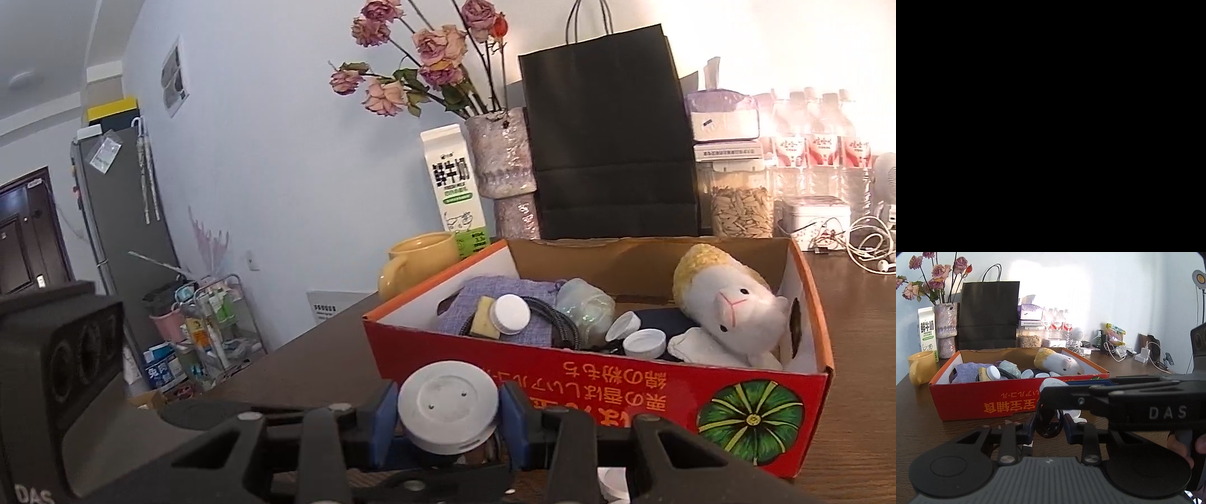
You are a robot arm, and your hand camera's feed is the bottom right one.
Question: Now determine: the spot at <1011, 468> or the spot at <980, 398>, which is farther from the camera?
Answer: spot at <980, 398>

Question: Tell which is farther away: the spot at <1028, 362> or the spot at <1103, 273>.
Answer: spot at <1103, 273>

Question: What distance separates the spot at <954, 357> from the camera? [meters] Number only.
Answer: 0.304

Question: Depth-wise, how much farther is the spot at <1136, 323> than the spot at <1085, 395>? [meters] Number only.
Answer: 0.906

